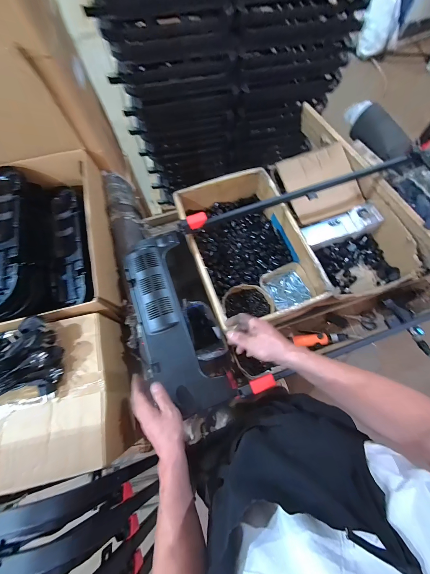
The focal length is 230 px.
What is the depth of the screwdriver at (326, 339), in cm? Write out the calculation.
Opposite edges: (293, 343), (361, 337)
Physical size across the view ~ 23.6 cm
Size in the image = sqrt((361 - 293)**2 + (343 - 337)**2) = 68 px
Distance = focal length * physical size / size in the image = 230 * 23.6 / 68 = 79.8 cm
